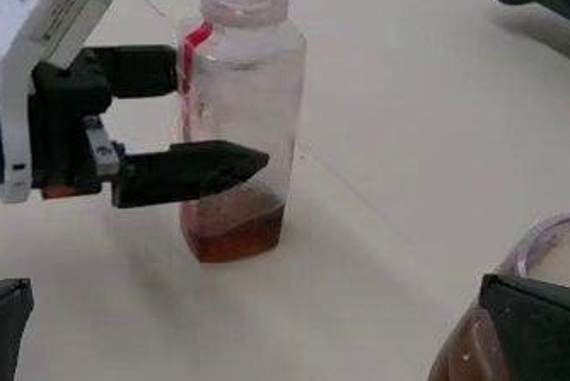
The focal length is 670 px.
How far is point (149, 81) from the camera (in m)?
0.374
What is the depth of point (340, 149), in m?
0.469
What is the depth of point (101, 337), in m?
0.345
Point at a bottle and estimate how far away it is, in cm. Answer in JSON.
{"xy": [243, 55], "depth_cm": 30.7}
